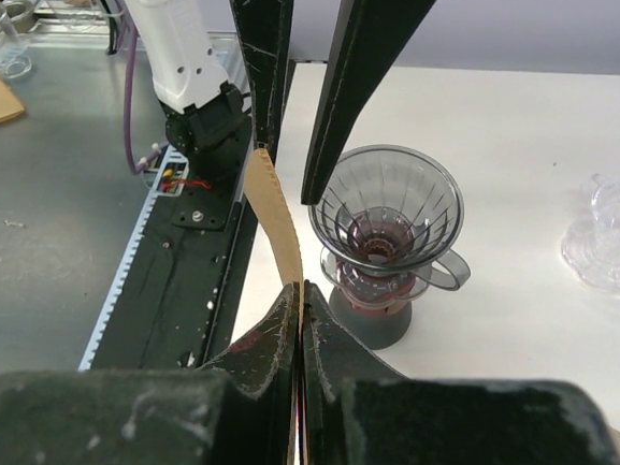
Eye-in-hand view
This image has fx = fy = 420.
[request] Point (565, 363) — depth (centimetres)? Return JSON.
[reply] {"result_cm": 42.3}
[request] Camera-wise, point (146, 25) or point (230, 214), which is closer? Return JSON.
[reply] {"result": "point (146, 25)"}
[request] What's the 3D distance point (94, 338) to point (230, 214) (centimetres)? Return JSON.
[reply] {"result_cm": 21.3}
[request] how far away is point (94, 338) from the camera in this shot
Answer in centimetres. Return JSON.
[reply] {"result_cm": 46.5}
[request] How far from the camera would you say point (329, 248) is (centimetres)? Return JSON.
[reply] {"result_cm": 27.0}
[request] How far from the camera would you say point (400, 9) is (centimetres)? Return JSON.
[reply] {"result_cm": 9.7}
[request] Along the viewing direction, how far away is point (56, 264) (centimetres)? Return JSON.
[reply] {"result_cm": 52.0}
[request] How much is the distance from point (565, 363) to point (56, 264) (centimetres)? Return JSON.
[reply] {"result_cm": 59.2}
